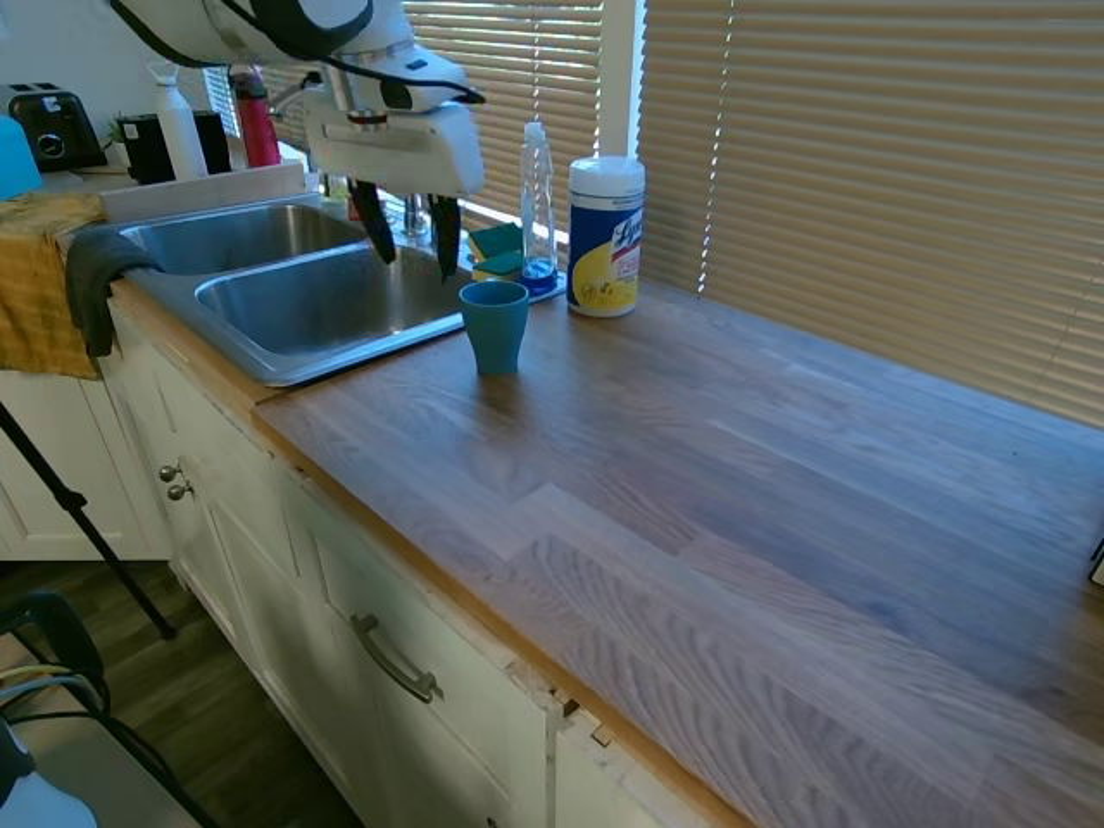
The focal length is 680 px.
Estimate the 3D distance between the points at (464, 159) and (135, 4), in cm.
25.9
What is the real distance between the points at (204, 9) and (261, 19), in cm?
5.0
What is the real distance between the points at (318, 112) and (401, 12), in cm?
13.5
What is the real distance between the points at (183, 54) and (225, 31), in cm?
7.0
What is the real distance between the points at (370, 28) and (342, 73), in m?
0.044
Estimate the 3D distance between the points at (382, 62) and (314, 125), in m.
0.132
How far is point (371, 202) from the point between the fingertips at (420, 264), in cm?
7.8
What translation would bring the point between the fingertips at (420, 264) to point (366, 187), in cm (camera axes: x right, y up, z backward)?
-4.7, 7.0, 3.9
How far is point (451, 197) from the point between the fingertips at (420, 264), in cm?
10.6
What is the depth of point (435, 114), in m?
0.574
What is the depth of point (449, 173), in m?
0.605
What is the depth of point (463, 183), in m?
0.605
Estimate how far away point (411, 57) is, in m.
0.583
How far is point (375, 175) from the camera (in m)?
0.660
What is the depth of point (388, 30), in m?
0.563
